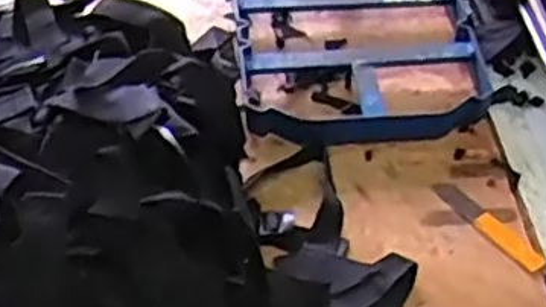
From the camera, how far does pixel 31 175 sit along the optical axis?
569mm

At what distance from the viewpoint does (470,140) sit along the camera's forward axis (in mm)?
780

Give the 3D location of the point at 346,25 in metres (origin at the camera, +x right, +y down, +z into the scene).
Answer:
(0.071, -0.125, 0.869)

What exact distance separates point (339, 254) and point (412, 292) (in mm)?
64

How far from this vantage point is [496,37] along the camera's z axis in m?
0.850

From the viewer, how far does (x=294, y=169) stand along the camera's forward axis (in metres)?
0.749

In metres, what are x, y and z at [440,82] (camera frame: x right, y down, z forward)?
(0.155, -0.066, 0.825)

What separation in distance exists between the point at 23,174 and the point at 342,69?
33.4 centimetres

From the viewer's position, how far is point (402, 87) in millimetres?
820

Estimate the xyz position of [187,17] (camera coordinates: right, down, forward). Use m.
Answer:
(-0.083, -0.133, 0.875)

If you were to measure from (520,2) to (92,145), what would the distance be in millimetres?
430

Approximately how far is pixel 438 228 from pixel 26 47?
0.392 m

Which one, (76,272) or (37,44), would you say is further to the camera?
(37,44)

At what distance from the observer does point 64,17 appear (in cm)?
84.2

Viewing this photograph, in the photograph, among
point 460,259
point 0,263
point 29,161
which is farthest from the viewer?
point 460,259

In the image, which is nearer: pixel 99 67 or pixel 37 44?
pixel 99 67

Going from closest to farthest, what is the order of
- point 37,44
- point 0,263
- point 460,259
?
point 0,263, point 460,259, point 37,44

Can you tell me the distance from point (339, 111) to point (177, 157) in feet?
0.873

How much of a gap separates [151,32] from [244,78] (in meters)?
0.104

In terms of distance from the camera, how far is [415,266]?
2.252 ft

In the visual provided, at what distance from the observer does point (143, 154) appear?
57.9 cm

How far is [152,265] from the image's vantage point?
55.9cm

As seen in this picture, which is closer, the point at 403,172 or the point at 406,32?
the point at 403,172
